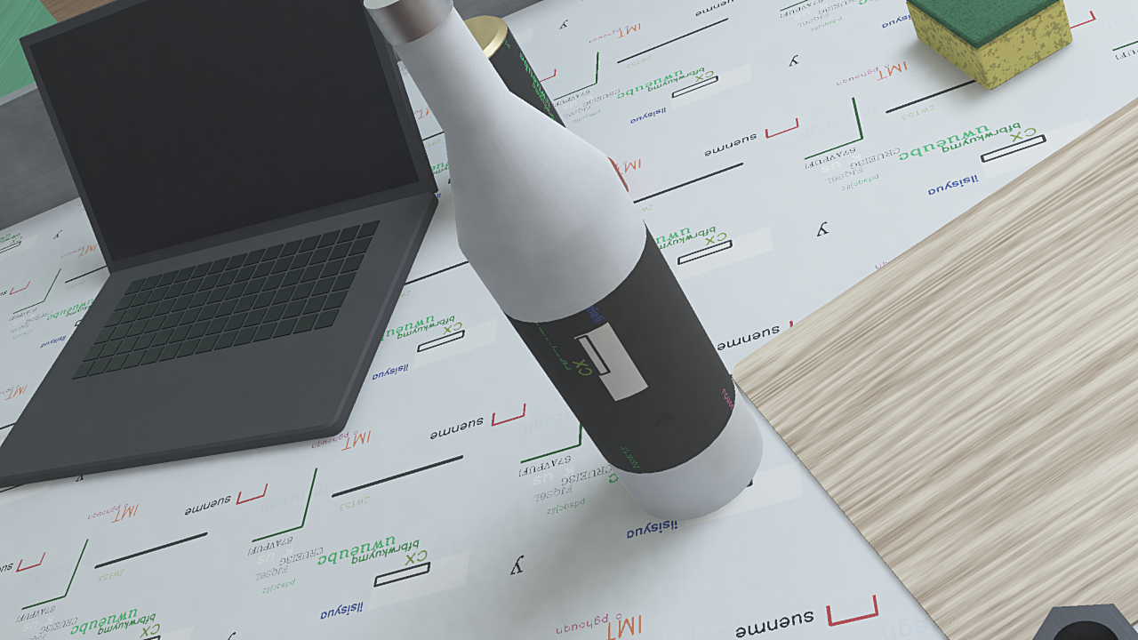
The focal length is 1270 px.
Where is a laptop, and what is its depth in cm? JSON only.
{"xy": [223, 227], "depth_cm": 105.3}
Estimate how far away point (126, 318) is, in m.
1.043
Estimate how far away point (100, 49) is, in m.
1.044
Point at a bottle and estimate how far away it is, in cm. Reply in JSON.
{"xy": [579, 276], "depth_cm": 53.6}
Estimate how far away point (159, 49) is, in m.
1.020
